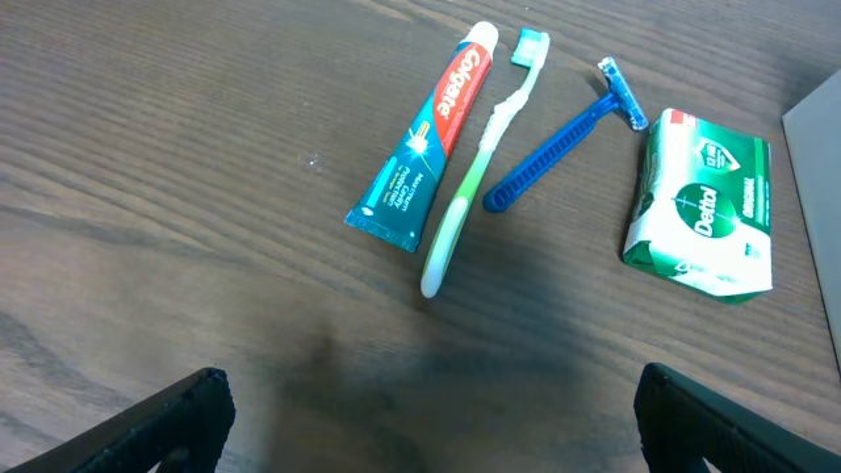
In the gripper frame, how far must I translate up or down so I'm aligned with the toothbrush located at (532, 46)?
Answer:
Up by 63 millimetres.
In the gripper frame, how far must I translate up or down so I'm aligned with the blue razor located at (620, 99)?
Answer:
Up by 37 millimetres.
How far from the tips of my gripper is the red-and-teal toothpaste tube located at (389, 212)?
Answer:
110 millimetres.
How far does the arm still need to advance before the fingertips are even with the toothbrush located at (532, 46)?
Answer:
211 millimetres.
what sideways move puts the gripper in line with the toothbrush located at (532, 46)?
Answer:
Right by 66 millimetres.
The blue razor located at (620, 99), relative to the gripper: left side or right side?
Answer:
Right.
what depth is the blue razor located at (620, 99) at
Answer:
237 millimetres.
